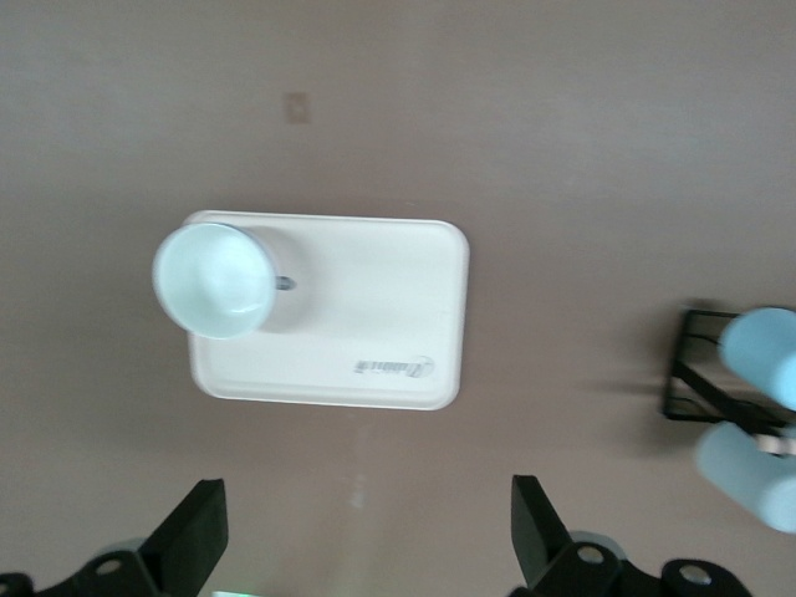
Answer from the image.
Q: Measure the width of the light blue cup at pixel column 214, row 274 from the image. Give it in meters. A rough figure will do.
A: 0.12
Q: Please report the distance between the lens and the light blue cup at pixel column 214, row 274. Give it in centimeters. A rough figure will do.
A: 52
